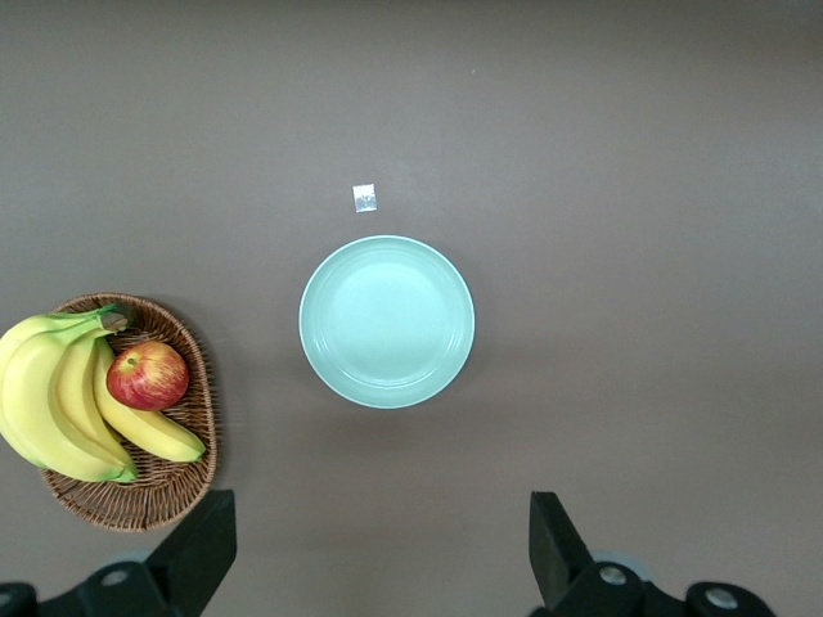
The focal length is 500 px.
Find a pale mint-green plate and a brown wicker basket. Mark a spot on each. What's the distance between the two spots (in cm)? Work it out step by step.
Pale mint-green plate: pixel (387, 311), depth ~ 58.0 cm
Brown wicker basket: pixel (167, 489), depth ~ 59.2 cm
Offset in the image plane ~ 33.9 cm
Depth offset = 59.2 - 58.0 = 1.2 cm
Distance = sqrt(offset in the image plane**2 + depth offset**2) = sqrt(33.9**2 + 1.2**2) = 33.9 cm
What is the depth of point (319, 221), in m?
0.57
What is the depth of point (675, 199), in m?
0.58
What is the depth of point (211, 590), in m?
0.13
